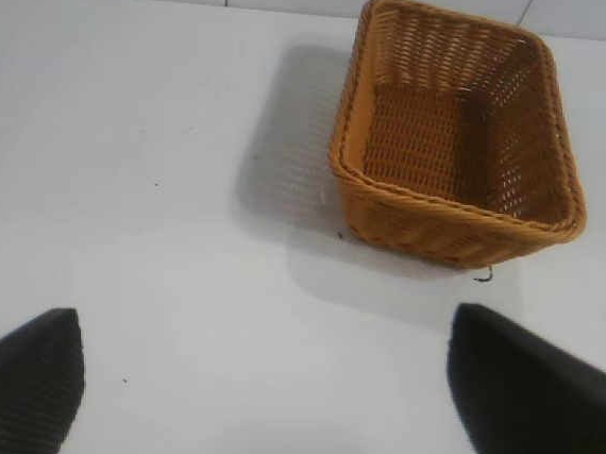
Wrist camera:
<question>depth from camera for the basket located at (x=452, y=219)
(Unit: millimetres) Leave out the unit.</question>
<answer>391</answer>
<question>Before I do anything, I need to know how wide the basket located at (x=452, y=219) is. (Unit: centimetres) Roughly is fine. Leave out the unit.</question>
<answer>19</answer>
